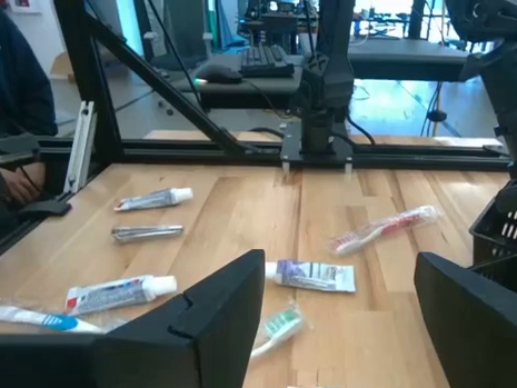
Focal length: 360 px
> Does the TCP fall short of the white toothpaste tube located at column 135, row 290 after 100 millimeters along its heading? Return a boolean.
True
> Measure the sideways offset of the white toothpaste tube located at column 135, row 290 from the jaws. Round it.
Left: 18 centimeters.
